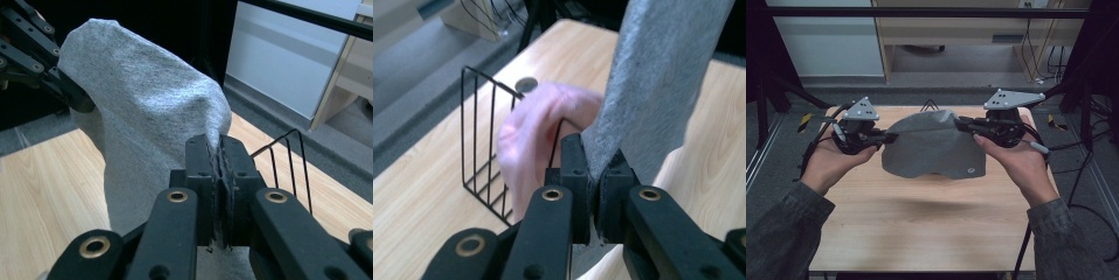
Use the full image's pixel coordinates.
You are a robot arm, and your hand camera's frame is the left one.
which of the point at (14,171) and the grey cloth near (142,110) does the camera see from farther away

The point at (14,171) is more distant.

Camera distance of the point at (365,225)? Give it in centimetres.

Looks like 42.3 centimetres.

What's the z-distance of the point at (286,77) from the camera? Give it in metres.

Approximately 1.528 metres.

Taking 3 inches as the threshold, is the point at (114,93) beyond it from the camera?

yes

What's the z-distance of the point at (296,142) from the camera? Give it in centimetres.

Depth: 145.4 centimetres.

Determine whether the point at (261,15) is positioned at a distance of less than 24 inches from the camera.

no

